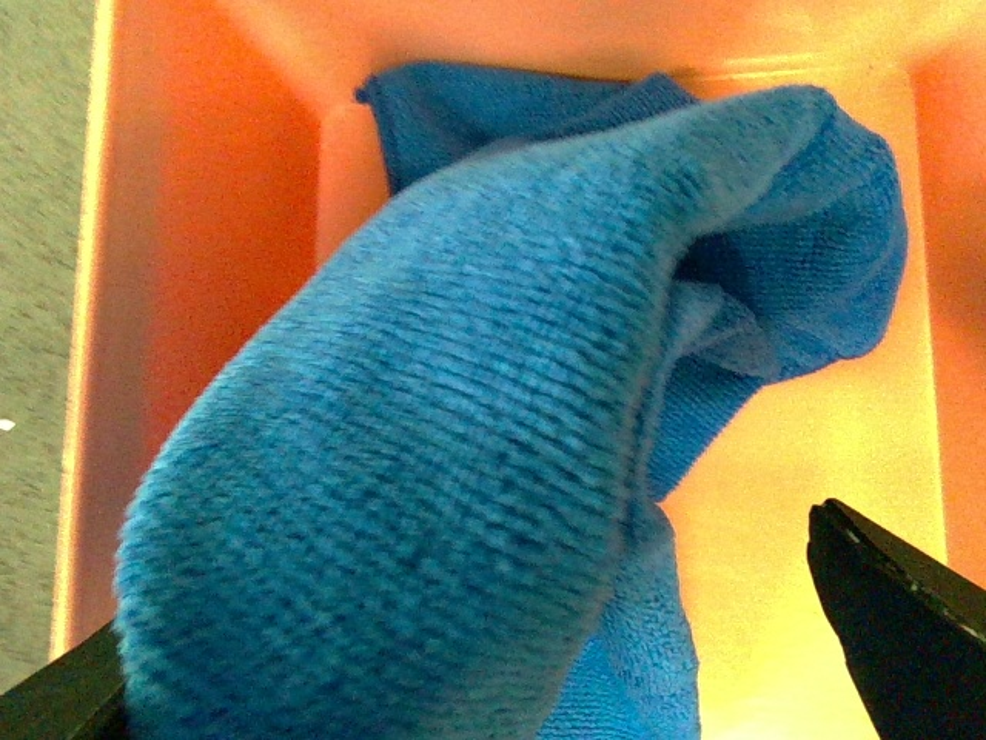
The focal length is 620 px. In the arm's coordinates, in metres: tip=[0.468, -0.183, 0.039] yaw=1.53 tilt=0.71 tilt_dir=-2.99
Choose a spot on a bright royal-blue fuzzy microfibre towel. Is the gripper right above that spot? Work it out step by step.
Bright royal-blue fuzzy microfibre towel: at (464, 464)
Where the gripper would land: (570, 499)
Error right in the image ≈ -0.005 m
Error up in the image ≈ 0.007 m
Image right, in the arm's axes = (cos(yaw), sin(yaw)) = (cos(1.53), sin(1.53)) = (0.041, 0.999)
Image up, in the arm's axes = (-sin(yaw), cos(yaw)) = (-0.999, 0.041)
Move = error right * image right + error up * image up = -0.005 * (0.041, 0.999) + 0.007 * (-0.999, 0.041) = (-0.007, -0.005) m
Target = tip + move = (0.468, -0.183) + (-0.007, -0.005) = (0.461, -0.188) m
Length of the move = sqrt((-0.007)^2 + (-0.005)^2) = 0.009 m
Lined up (within 0.02 m)? 0.009 < 0.02, so yes
